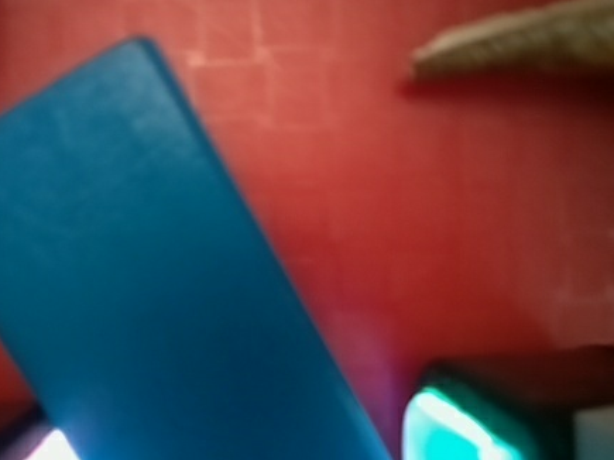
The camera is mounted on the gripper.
How far away does pixel 549,309 sit from the point where this was shot? A rough figure will do. Approximately 7 centimeters
distance pixel 54,4 and the blue block at 161,315
A rough figure will do. Approximately 4 centimeters
Determine whether the blue block at 161,315 is located at a distance greater than 2 centimeters from the camera. Yes
Compute the norm of the vector from pixel 549,309 to pixel 388,435. A rough figure will do. Approximately 3 centimeters
